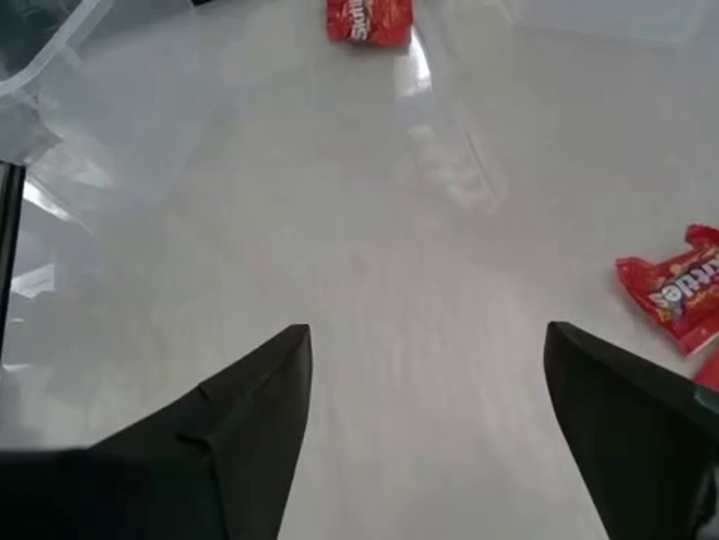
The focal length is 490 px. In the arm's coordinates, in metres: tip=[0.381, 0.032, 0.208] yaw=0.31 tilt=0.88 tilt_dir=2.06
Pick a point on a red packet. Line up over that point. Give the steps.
Red packet: at (694, 291)
Where the gripper would land: (480, 465)
Offset right in the image ≈ 0.134 m
Offset up in the image ≈ 0.089 m
Image right, in the arm's axes = (cos(yaw), sin(yaw)) = (cos(0.31), sin(0.31)) = (0.952, 0.305)
Image up, in the arm's axes = (-sin(yaw), cos(yaw)) = (-0.305, 0.952)
Move = offset right · image right + offset up · image up = 0.134 · (0.952, 0.305) + 0.089 · (-0.305, 0.952) = (0.100, 0.126) m
Target = tip + move = (0.381, 0.032) + (0.100, 0.126) = (0.481, 0.158) m
Distance to move = √(0.100² + 0.126²) = 0.161 m
Lined up already (within 0.02 m)? 0.161 ≥ 0.02, so no
